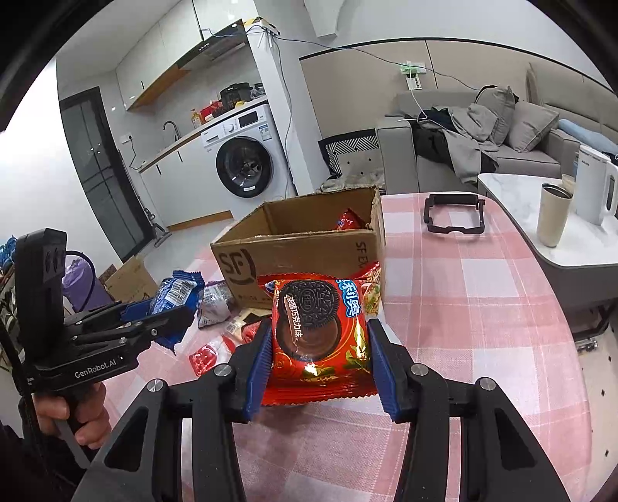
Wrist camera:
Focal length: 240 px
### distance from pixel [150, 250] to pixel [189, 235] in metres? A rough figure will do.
0.70 m

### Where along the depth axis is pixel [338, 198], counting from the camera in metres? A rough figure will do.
0.39 m

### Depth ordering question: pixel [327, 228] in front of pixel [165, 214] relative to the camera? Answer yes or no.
Yes

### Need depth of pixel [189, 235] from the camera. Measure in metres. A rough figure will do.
2.33 m

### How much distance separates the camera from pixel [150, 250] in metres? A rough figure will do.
2.43 m

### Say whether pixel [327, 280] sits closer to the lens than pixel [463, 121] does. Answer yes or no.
Yes

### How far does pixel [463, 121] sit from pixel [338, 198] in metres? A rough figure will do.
1.48 m

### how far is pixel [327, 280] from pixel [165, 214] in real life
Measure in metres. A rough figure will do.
3.16 m

